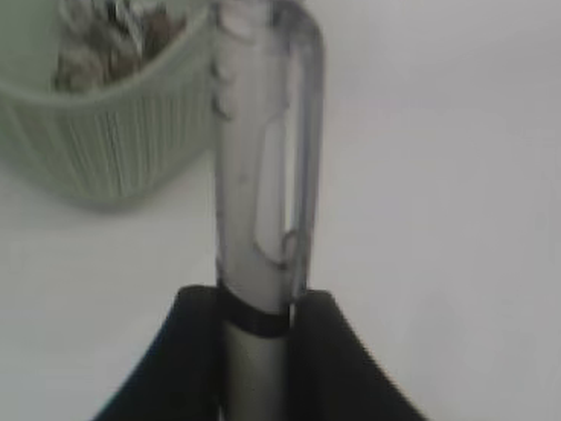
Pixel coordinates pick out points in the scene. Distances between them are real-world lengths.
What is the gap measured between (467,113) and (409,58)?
0.037 m

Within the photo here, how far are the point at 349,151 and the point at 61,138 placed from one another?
0.134 meters

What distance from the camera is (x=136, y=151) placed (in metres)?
0.239

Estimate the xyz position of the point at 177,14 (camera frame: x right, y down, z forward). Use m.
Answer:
(-0.048, -0.092, 0.345)

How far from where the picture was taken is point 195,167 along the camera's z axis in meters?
0.308

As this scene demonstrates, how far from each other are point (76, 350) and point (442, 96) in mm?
189

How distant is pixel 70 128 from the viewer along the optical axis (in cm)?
22.1

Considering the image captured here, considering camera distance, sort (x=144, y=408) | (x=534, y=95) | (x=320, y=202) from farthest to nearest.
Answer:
1. (x=534, y=95)
2. (x=320, y=202)
3. (x=144, y=408)

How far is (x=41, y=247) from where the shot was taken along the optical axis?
0.946ft

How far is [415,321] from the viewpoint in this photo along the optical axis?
0.287 m

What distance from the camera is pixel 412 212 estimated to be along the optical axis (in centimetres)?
30.9

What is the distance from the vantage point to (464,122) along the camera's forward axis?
0.331m

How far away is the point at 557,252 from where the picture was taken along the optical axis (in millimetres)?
305

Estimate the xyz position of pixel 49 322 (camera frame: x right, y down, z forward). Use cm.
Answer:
(-8.4, 4.1, 27.5)

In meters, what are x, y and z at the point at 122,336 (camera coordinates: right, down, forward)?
(-0.057, 0.046, 0.275)

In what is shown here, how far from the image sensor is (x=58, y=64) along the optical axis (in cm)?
31.7

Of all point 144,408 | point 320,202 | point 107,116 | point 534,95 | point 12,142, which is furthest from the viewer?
point 534,95

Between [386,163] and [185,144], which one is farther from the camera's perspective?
[386,163]

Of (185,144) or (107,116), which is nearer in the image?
(107,116)

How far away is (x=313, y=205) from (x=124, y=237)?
76mm

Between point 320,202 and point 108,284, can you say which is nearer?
point 108,284

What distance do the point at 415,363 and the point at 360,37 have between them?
0.502ft
